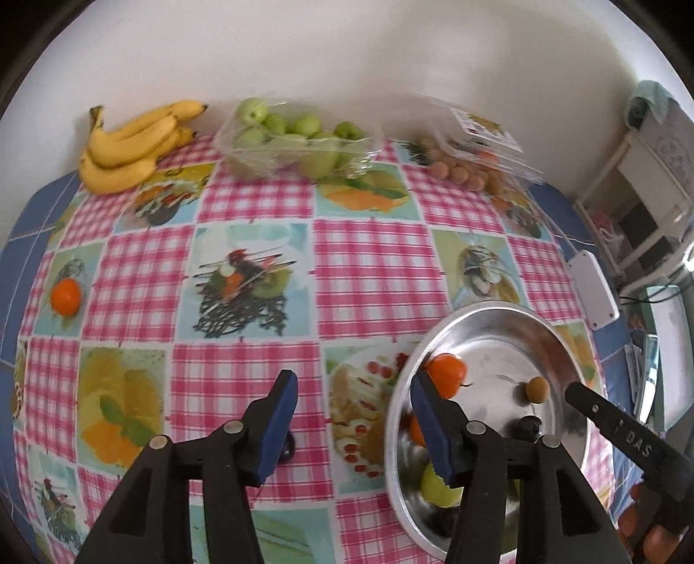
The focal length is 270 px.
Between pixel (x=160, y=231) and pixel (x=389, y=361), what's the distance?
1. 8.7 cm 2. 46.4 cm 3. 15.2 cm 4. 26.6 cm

4

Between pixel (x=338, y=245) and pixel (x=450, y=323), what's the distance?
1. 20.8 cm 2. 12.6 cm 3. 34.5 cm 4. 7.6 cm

2

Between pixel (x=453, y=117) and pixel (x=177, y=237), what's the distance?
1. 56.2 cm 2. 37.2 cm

2

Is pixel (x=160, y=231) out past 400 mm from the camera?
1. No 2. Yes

1

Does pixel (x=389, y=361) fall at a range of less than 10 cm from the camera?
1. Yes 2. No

2

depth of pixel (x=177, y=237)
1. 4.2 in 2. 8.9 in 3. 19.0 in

2

